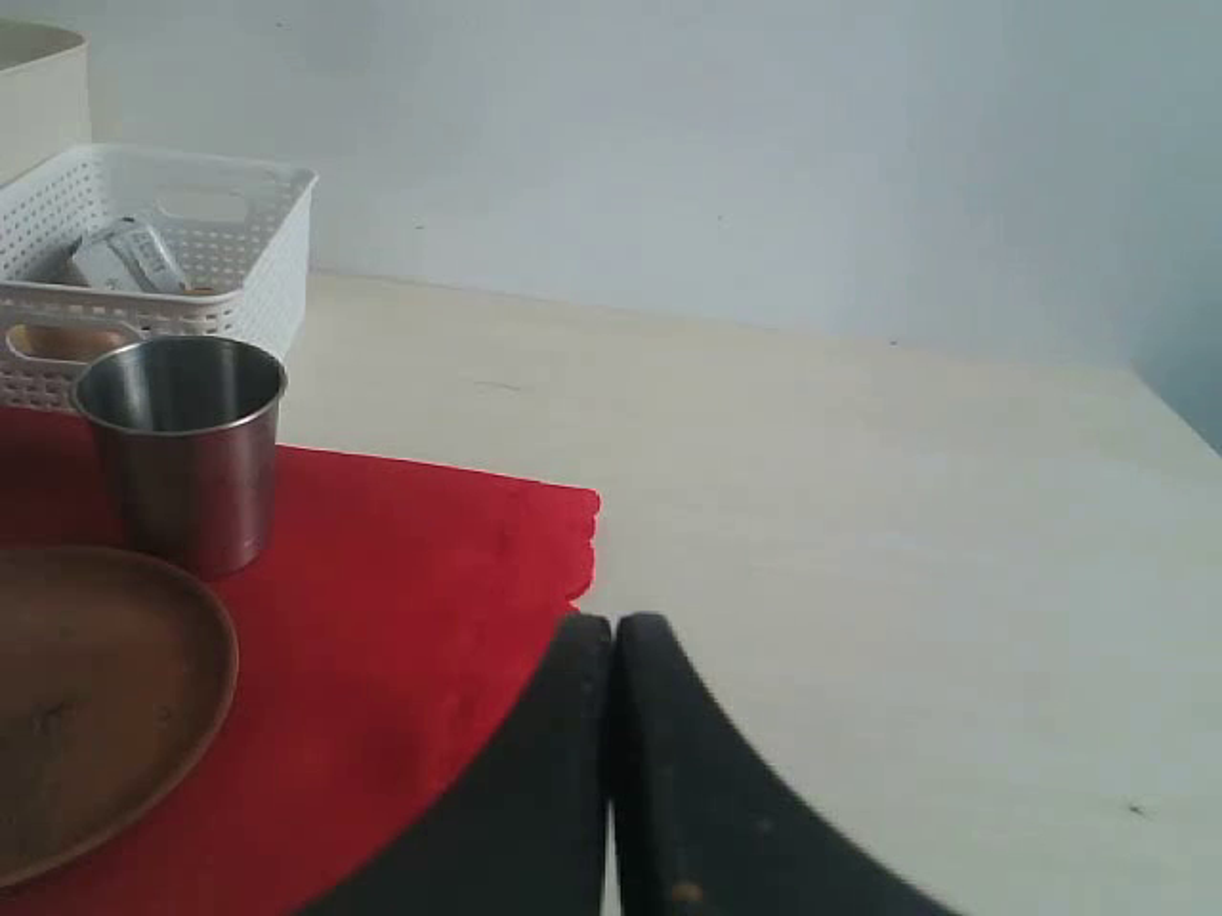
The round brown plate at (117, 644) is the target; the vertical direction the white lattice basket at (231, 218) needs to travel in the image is down.
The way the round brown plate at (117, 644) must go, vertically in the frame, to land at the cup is up.
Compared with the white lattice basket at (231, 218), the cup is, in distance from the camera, closer.
